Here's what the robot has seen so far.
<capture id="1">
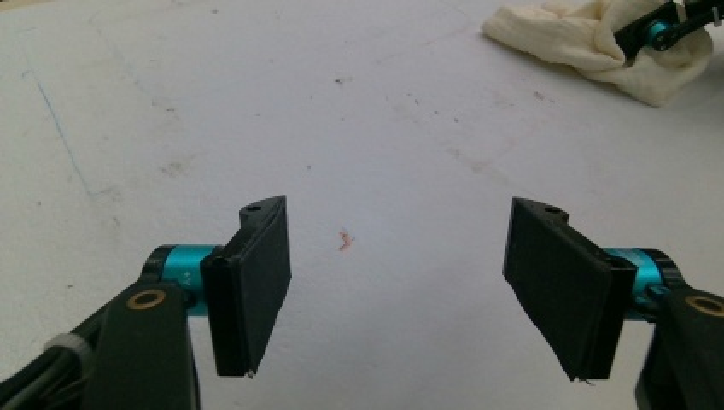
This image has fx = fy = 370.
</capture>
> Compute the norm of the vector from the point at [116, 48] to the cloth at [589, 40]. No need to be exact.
14 inches
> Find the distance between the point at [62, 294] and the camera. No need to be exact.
6 inches
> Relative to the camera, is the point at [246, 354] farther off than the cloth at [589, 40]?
No
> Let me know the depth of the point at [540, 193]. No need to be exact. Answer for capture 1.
8 inches
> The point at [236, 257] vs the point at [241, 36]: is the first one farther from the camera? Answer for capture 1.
No
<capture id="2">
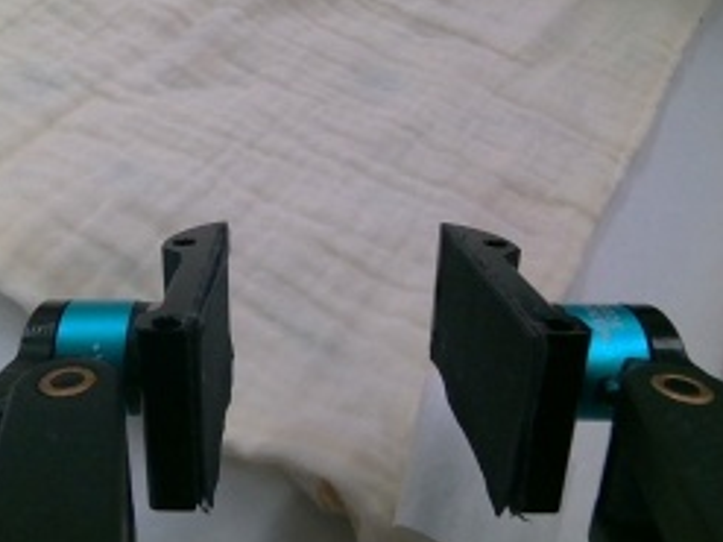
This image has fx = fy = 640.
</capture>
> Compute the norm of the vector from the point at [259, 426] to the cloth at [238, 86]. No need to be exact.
4 inches
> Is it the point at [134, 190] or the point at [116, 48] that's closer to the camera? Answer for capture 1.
The point at [134, 190]
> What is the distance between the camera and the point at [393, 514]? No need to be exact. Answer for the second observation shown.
5 inches
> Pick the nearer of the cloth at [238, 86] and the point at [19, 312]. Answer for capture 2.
The point at [19, 312]
